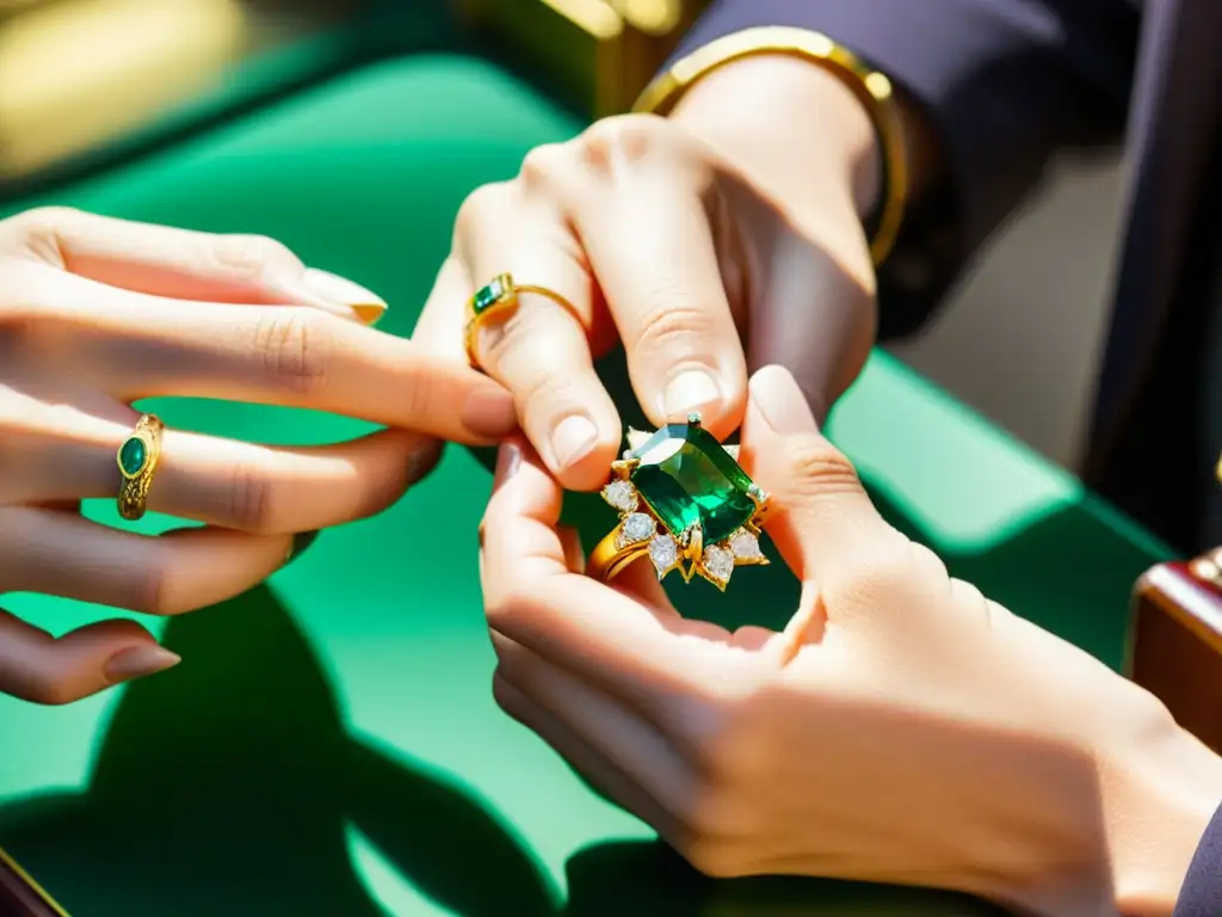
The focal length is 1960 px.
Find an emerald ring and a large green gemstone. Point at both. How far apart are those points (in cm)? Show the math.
Emerald ring: at (680, 508), depth ≈ 32.6 cm
Large green gemstone: at (692, 481), depth ≈ 32.5 cm
Difference in the image plane ≈ 0.5 cm
Depth difference = 32.6 - 32.5 = 0.1 cm
Distance = √(difference in the image plane² + depth difference²) = √(0.5² + 0.1²) = 0.5 cm
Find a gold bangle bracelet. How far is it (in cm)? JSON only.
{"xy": [829, 62], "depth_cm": 42.4}
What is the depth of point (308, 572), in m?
0.375
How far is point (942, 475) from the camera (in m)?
0.406
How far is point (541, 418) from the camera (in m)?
0.345
